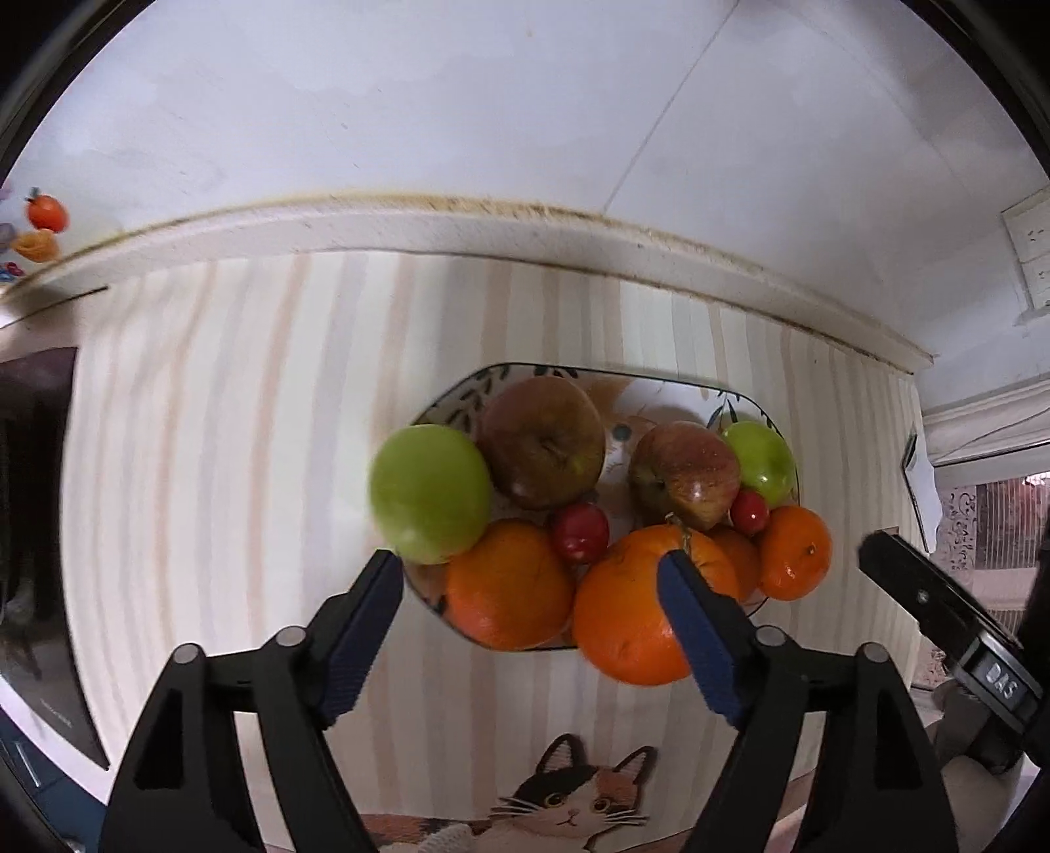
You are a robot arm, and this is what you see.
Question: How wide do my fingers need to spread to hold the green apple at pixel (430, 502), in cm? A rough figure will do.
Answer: Looks like 5 centimeters.

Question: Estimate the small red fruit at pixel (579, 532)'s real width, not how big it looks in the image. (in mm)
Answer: About 28 millimeters, judging by the image.

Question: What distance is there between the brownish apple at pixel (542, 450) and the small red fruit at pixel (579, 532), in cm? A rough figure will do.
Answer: Estimated: 4 centimeters.

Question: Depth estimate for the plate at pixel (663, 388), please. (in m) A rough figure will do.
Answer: Somewhere near 0.24 meters.

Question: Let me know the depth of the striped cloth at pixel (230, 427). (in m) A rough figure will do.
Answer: 0.21 meters, roughly.

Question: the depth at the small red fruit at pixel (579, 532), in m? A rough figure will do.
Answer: Depth: 0.18 meters.

